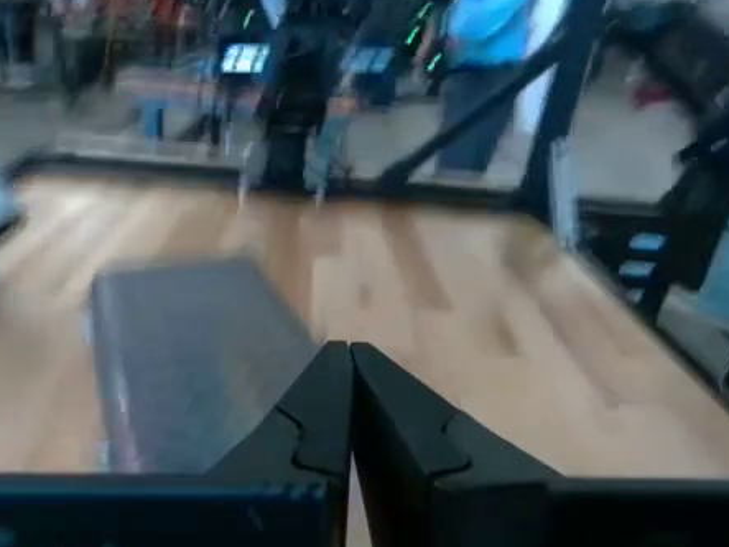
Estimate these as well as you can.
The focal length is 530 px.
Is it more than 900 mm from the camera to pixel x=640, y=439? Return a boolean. false
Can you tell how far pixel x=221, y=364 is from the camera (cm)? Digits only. 28.5
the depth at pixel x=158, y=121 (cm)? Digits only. 175.1
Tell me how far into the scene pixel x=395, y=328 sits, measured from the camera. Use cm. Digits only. 46.6
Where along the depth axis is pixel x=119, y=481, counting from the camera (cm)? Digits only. 3.3
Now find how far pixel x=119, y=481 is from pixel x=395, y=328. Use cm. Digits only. 43.6
